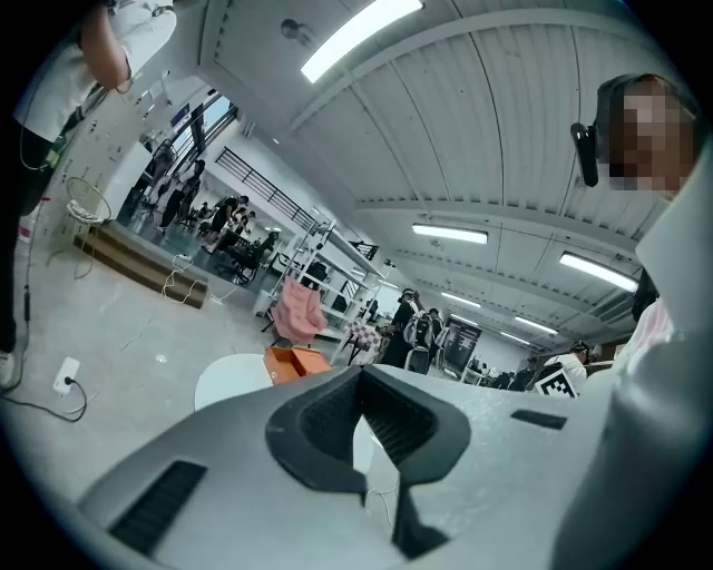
Is the table near (228, 385) or is the surface at (499, 271) the farther one from the camera? The surface at (499, 271)
Is the box near (293, 362) or is the surface at (354, 327) the farther one from the camera? The surface at (354, 327)
Is the surface at (304, 364) or is the surface at (313, 324) the farther one from the camera? The surface at (313, 324)
Is the surface at (325, 332) or is the surface at (401, 127) the farther one from the camera? The surface at (325, 332)
Can you measure the table near (228, 385) to the box near (293, 362) (meters)? A rough figure will do. 0.3 meters
Depth estimate for the surface at (464, 258), please. (Unit: meters) A rough figure will do. 3.4 meters
What's the length of the vector from the surface at (313, 324) to the surface at (499, 271) (meters)? A rough figure will do. 3.8 meters
